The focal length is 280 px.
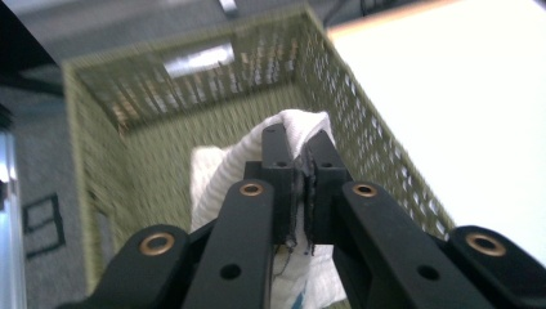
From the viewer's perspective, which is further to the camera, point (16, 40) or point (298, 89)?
point (16, 40)

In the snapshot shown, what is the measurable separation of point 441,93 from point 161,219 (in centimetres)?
42.1

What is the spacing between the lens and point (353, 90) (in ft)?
0.892

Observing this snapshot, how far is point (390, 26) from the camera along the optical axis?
46.9cm

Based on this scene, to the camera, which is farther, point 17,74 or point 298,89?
point 17,74

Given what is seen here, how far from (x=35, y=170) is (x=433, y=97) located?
1382 mm

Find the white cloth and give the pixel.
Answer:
(222, 174)

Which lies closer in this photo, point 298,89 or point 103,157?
point 103,157

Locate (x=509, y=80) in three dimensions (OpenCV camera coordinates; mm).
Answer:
(364, -113, 423)

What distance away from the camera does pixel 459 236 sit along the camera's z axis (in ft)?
0.199

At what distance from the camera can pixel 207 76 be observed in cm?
34.5

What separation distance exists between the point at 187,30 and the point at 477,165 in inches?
52.33

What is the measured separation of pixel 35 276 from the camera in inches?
37.66

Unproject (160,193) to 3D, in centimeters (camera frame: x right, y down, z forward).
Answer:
(-13.0, 4.7, 32.6)

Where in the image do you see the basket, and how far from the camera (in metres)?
(361, 122), 0.277 metres

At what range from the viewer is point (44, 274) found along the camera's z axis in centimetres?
96.0

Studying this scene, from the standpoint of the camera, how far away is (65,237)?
3.333 ft

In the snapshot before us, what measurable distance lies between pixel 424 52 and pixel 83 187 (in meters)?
0.492

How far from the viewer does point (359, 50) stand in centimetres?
44.3
